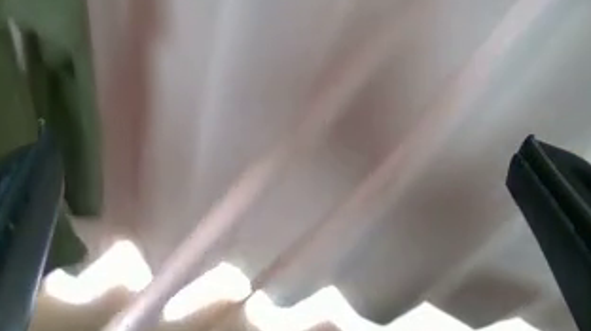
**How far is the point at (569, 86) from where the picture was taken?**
21.1 in

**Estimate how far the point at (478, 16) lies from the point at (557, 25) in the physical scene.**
2.4 in

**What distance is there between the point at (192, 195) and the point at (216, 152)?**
3.8 in

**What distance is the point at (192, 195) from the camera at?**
28.1 in

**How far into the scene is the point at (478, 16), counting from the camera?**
18.1 in

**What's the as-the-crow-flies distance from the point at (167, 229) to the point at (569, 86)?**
20.1 in

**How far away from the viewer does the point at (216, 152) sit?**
25.1 in

